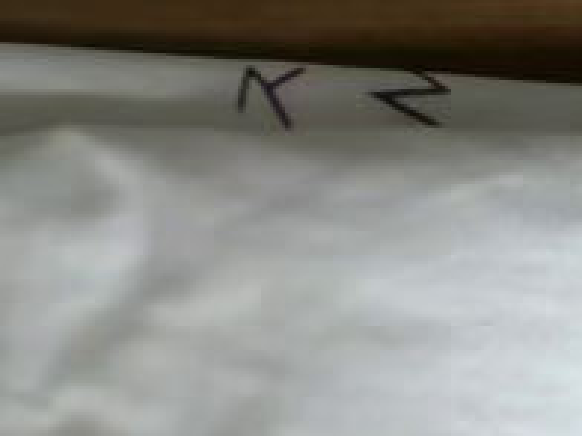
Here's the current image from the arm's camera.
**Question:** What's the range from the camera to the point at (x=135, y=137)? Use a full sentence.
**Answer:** The point at (x=135, y=137) sits 19.3 cm from the camera.

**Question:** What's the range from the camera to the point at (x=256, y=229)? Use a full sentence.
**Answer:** The point at (x=256, y=229) sits 18.4 cm from the camera.

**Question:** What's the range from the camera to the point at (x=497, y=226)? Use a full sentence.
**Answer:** The point at (x=497, y=226) sits 17.1 cm from the camera.

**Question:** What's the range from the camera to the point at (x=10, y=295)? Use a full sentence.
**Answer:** The point at (x=10, y=295) sits 20.4 cm from the camera.

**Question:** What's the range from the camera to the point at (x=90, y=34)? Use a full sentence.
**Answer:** The point at (x=90, y=34) sits 20.9 cm from the camera.

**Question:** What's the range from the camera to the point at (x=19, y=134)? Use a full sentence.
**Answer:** The point at (x=19, y=134) sits 20.5 cm from the camera.

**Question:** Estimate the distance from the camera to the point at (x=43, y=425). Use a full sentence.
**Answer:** The camera's distance to the point at (x=43, y=425) comes out to 21.1 cm.

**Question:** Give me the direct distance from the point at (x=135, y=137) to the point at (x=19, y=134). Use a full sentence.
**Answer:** The vector from the point at (x=135, y=137) to the point at (x=19, y=134) has a length of 2.9 cm.

